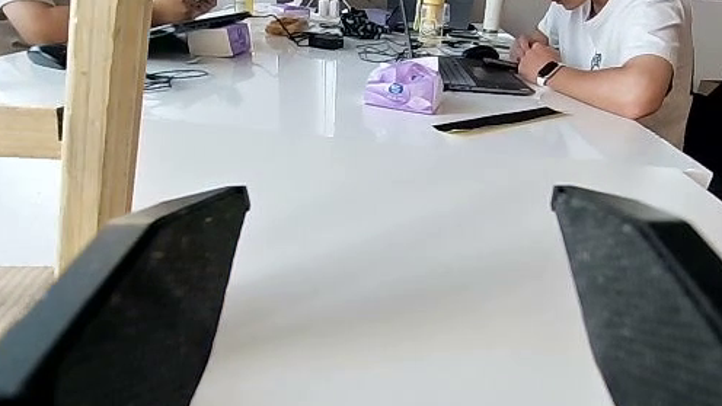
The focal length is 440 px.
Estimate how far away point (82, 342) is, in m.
0.06
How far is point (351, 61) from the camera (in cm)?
100.7
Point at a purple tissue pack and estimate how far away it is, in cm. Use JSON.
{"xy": [408, 86], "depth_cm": 69.6}
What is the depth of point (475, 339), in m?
0.28
